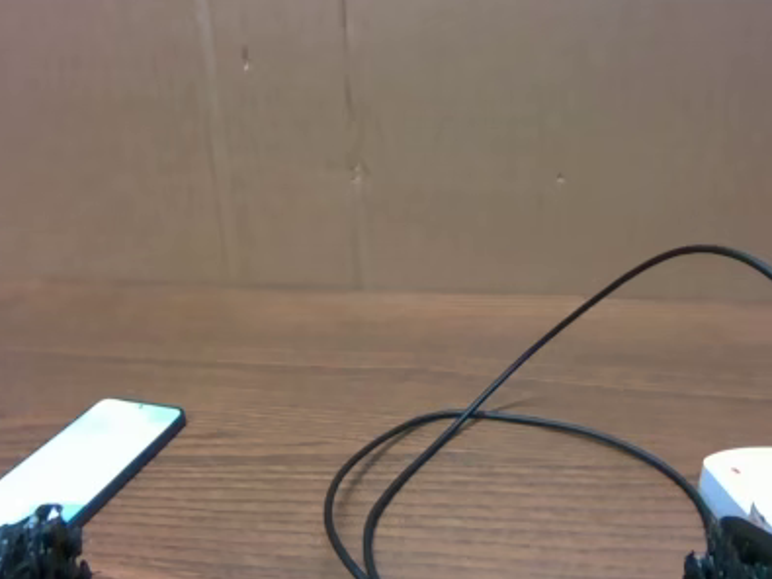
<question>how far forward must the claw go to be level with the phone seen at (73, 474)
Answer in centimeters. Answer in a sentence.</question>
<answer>The remaining forward travel before the fingers are even with the phone seen at (73, 474) is 24.4 centimeters.</answer>
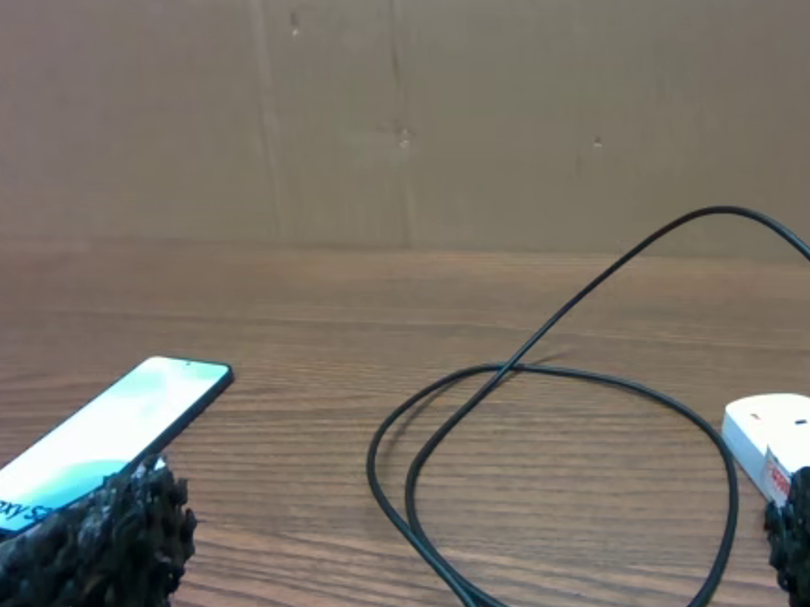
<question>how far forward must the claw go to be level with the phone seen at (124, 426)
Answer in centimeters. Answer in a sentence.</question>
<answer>The remaining forward travel before the fingers are even with the phone seen at (124, 426) is 23.7 centimeters.</answer>
